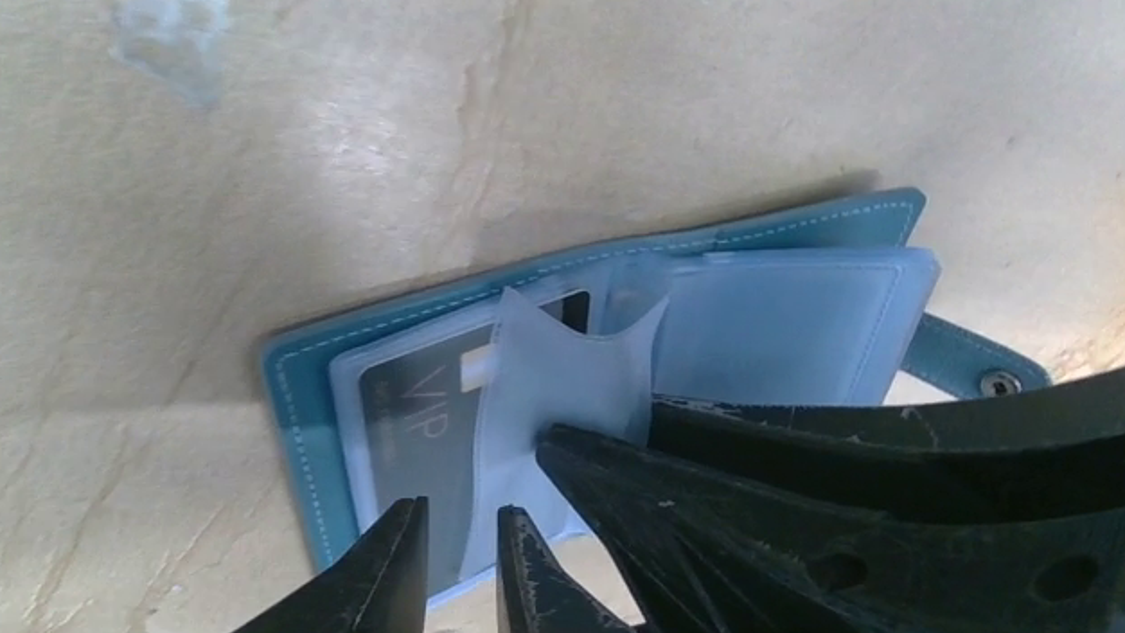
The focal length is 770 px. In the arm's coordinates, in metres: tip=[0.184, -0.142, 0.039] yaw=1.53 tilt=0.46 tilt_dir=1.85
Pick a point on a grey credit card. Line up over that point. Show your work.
Grey credit card: pixel (419, 391)
Spot straight below the gripper: (412, 429)
Gap right in the image ~ 0.003 m
Gap up in the image ~ 0.010 m
Image right, in the arm's axes = (cos(yaw), sin(yaw)) = (cos(1.53), sin(1.53)) = (0.041, 0.999)
Image up, in the arm's axes = (-sin(yaw), cos(yaw)) = (-0.999, 0.041)
Move = gap right * image right + gap up * image up = 0.003 * (0.041, 0.999) + 0.010 * (-0.999, 0.041) = (-0.010, 0.003) m
Goal = tip + move = (0.184, -0.142) + (-0.010, 0.003) = (0.174, -0.139) m
Distance to move = sqrt((-0.010)**2 + 0.003**2) = 0.010 m
Lined up to begin with (within 0.02 m)? 0.010 < 0.02, so yes
